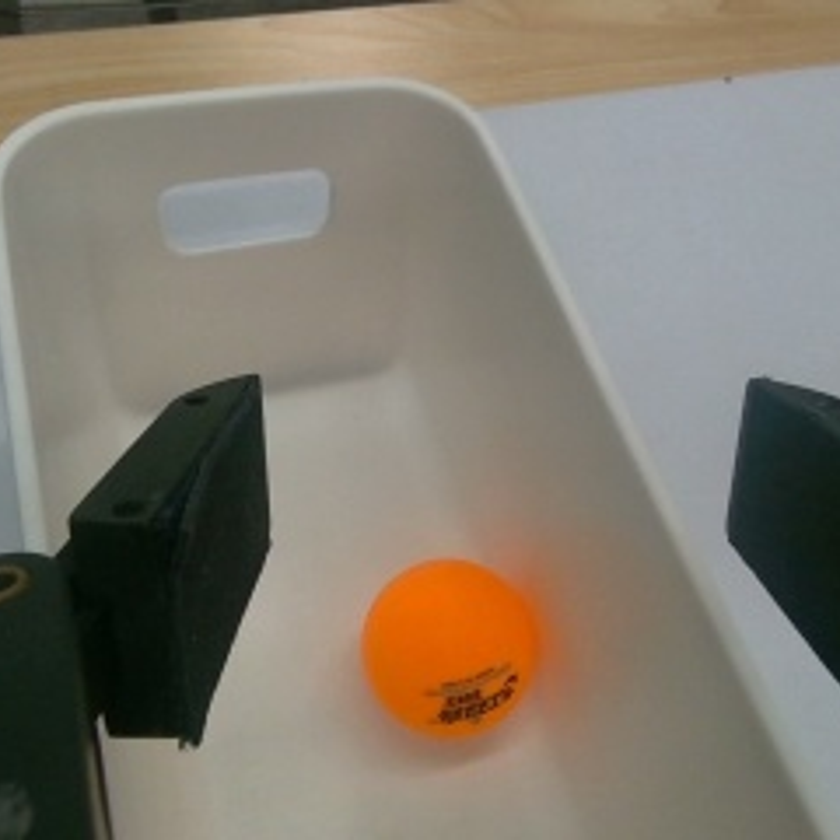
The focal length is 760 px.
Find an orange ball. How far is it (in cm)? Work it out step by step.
Location: (453, 628)
Edge pixels: (386, 586), (510, 709)
Size in the image = sqrt((510 - 386)^2 + (709 - 586)^2) = 175 px
True size: about 4.0 cm
Distance from the camera = focal length * true size / size in the image = 760 * 4.0 / 175 = 17.4 cm
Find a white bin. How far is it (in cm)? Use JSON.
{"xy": [348, 201], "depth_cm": 18.8}
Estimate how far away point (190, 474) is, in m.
0.078
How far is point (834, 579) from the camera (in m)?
0.085
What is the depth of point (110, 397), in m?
0.210
